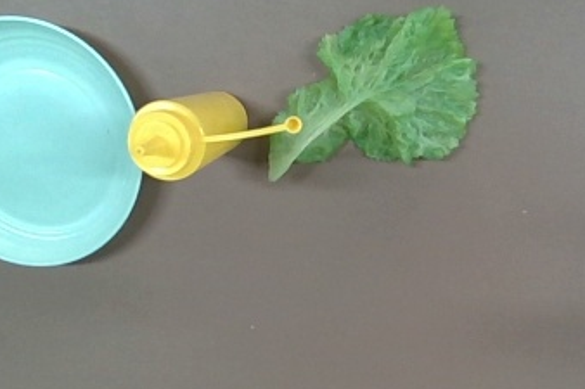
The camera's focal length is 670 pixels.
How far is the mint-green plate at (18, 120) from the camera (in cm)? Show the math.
Actual span ~ 19.9 cm
Edges: (8, 18), (36, 265)
Apparent span = sqrt((36 - 8)**2 + (265 - 18)**2) = 249 px
Depth = focal length * actual span / apparent span = 670 * 19.9 / 249 = 53.5 cm
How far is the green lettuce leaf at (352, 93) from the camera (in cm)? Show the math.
Actual span ~ 13.8 cm
Edges: (288, 102), (473, 77)
Apparent span = sqrt((473 - 288)**2 + (102 - 77)**2) = 187 px
Depth = focal length * actual span / apparent span = 670 * 13.8 / 187 = 49.4 cm
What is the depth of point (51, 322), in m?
0.598
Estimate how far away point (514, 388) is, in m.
0.559
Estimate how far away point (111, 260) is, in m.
0.575
